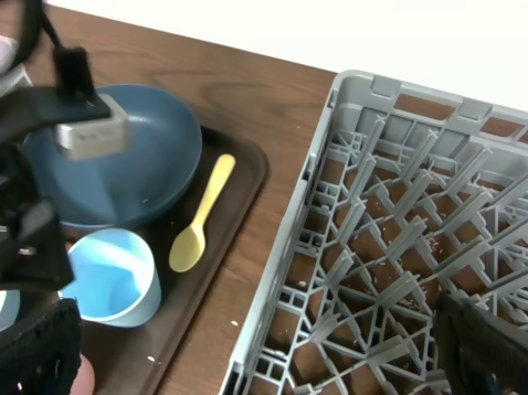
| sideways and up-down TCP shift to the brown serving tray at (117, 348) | 127 millimeters left; 199 millimeters down |
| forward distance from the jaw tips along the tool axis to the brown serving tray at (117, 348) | 174 millimeters |
